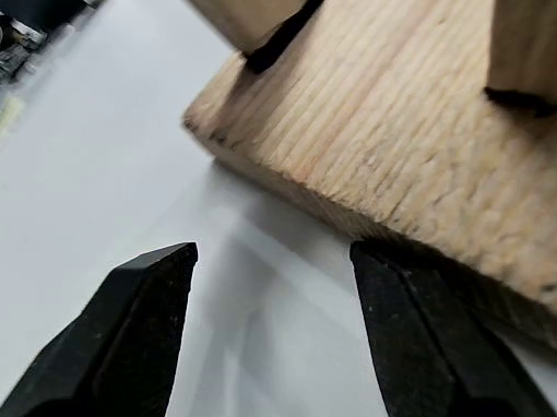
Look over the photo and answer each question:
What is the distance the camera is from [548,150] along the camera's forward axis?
0.069 meters

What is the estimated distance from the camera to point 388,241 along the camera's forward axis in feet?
0.269

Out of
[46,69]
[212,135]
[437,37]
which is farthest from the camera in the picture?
[46,69]

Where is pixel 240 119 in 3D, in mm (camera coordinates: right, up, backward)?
(-15, 34, -128)

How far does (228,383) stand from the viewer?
0.098 m

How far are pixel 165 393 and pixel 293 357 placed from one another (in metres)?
0.037

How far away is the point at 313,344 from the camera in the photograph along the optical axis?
93 millimetres

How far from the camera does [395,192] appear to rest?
79 mm

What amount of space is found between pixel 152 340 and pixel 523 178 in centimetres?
8.2

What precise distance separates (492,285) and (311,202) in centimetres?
5.2

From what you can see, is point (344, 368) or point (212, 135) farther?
point (212, 135)

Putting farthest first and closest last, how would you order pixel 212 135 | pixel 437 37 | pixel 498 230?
pixel 212 135 > pixel 437 37 > pixel 498 230

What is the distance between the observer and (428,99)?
0.288 ft

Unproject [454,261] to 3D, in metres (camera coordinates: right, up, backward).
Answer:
(0.036, -0.011, -0.068)

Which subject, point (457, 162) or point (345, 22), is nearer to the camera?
point (457, 162)

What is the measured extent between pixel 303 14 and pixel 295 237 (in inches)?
3.51

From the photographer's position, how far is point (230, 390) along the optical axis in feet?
0.317

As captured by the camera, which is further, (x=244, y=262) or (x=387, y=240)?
(x=244, y=262)

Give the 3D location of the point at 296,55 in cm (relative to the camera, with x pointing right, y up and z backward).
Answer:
(0.7, 5.8, -13.0)

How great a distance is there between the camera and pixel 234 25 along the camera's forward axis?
12.7cm

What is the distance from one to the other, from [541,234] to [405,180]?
1.07 inches

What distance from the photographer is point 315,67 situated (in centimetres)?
12.0
